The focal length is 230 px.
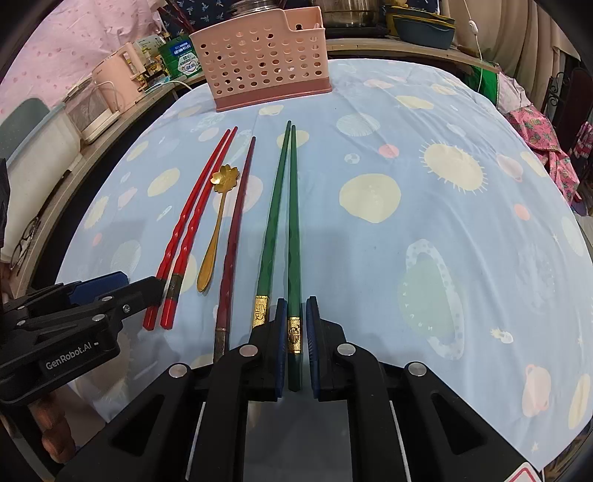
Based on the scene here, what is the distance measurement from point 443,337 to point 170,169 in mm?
306

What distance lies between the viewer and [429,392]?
51 mm

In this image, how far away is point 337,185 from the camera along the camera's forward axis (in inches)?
6.63

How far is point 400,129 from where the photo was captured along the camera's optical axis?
195mm

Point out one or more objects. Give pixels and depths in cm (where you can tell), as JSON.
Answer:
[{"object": "pink perforated holder", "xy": [265, 55], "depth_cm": 22.7}, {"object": "pink appliance", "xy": [114, 81]}, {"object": "gold flower spoon", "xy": [217, 222], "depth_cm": 17.2}, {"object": "cloth", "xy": [444, 222], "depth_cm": 13.5}]

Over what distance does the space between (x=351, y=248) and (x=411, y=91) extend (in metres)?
0.293

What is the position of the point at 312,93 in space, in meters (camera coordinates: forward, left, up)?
(0.273, -0.020, 0.222)

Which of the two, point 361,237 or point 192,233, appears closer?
point 361,237

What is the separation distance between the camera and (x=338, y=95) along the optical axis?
257 millimetres

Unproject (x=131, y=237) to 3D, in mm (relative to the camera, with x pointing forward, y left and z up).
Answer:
(188, 170, 13)

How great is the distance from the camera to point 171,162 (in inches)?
9.63

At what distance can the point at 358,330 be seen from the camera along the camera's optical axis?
11.3 cm

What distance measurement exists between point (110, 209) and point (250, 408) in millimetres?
298

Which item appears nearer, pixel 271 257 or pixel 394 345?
pixel 394 345

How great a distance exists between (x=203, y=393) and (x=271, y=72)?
351mm

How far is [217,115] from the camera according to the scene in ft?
0.951

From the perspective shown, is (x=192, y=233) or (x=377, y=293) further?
(x=192, y=233)

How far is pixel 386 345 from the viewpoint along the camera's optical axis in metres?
0.106
